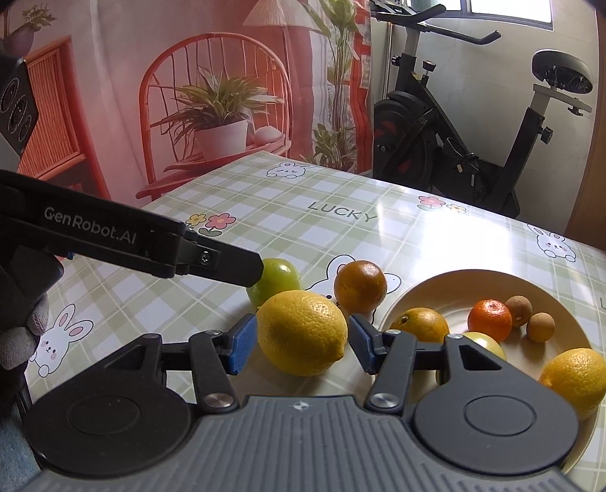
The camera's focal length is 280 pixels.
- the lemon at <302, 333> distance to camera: 159 millimetres.
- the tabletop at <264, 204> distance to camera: 394 millimetres.
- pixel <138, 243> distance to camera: 84 millimetres.
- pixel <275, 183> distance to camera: 455 millimetres.
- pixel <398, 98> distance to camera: 1008 millimetres.
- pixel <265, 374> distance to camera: 187 millimetres.
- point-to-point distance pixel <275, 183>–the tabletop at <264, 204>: 76 millimetres.
